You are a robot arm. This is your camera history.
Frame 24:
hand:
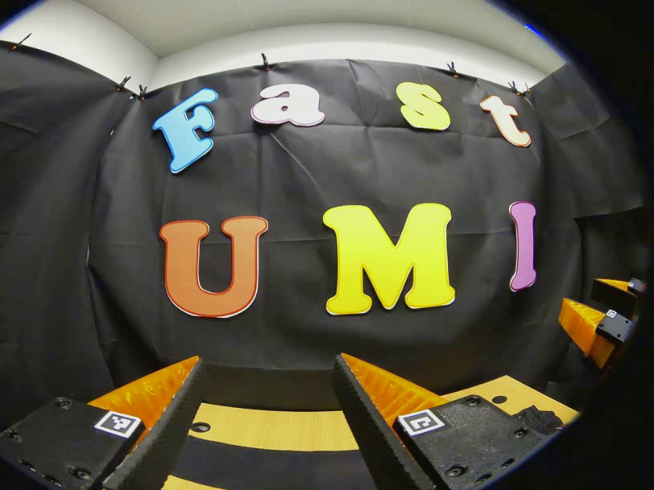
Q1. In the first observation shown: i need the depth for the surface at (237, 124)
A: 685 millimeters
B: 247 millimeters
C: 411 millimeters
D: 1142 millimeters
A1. A

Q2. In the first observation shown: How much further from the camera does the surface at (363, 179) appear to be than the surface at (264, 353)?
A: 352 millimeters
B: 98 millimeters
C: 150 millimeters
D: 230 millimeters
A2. B

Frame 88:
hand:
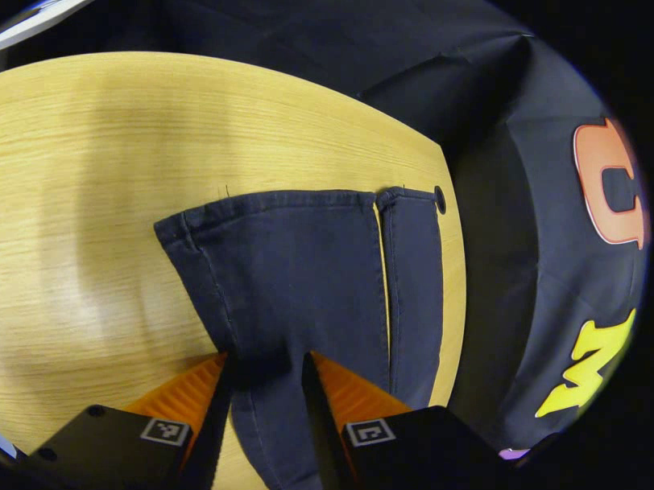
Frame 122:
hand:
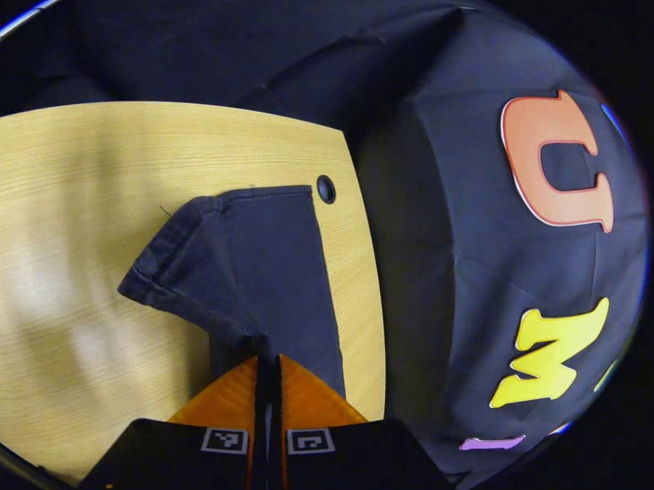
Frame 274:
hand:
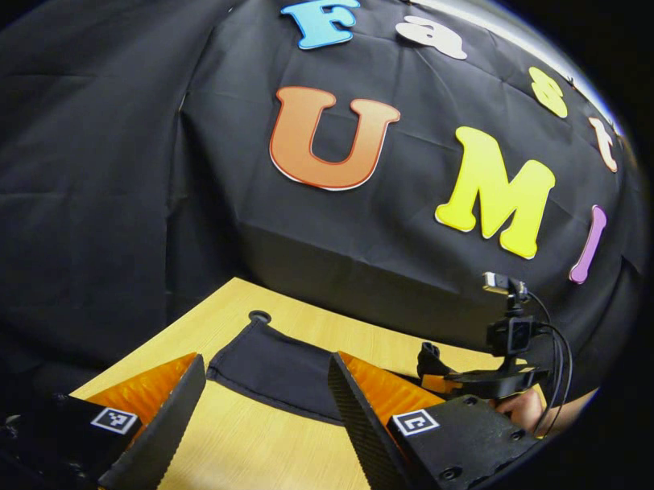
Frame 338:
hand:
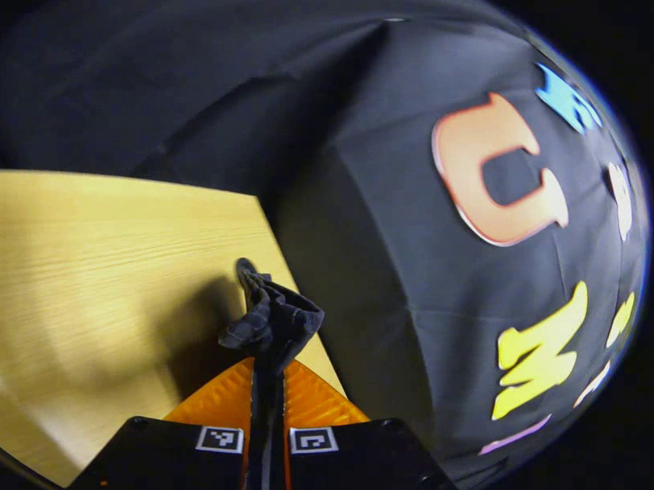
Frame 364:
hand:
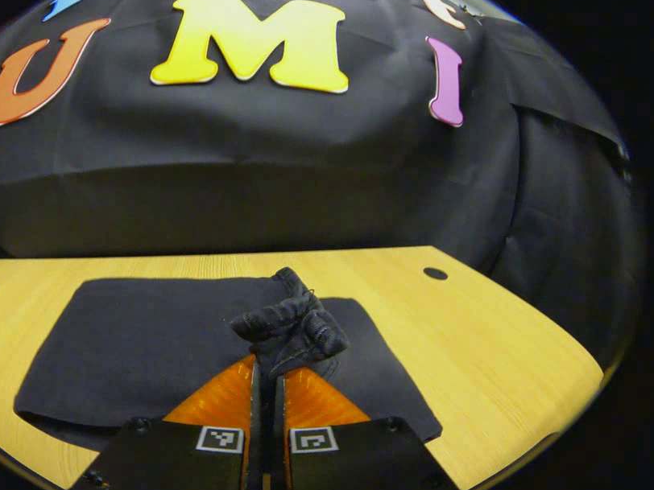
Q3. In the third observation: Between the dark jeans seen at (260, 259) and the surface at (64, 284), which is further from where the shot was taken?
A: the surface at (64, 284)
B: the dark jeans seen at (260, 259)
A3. B

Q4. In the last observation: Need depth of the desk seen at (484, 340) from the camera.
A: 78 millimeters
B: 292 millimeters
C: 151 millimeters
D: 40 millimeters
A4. B

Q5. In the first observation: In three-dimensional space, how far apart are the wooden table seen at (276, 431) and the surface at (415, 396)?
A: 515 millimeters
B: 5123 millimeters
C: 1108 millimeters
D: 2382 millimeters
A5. A

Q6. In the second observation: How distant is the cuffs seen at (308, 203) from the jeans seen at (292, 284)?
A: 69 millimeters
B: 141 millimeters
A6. A

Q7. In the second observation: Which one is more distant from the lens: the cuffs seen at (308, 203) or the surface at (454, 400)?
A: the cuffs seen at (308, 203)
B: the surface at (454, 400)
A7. B

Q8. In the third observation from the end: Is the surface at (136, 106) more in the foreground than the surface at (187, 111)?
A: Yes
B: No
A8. A

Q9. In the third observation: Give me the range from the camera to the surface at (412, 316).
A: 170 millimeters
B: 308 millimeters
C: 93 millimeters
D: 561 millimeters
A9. D

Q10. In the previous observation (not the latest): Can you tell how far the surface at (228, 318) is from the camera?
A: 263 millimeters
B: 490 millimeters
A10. A

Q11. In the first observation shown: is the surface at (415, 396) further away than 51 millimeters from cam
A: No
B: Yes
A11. B

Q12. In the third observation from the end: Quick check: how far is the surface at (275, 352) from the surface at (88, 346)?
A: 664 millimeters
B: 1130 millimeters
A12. A

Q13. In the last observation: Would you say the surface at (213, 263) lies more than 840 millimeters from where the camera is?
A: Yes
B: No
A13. B

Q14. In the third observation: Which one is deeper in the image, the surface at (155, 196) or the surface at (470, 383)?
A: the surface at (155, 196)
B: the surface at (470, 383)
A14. B

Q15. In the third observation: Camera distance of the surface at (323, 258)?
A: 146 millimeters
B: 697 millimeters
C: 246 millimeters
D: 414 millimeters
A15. D

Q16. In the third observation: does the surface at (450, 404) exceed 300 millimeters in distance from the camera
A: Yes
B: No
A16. A

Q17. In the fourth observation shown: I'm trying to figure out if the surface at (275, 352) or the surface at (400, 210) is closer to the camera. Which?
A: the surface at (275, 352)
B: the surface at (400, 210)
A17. A

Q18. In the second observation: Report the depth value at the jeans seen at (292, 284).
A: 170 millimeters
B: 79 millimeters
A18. A

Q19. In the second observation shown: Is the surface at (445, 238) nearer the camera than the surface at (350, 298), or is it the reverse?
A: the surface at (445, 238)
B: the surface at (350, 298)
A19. B

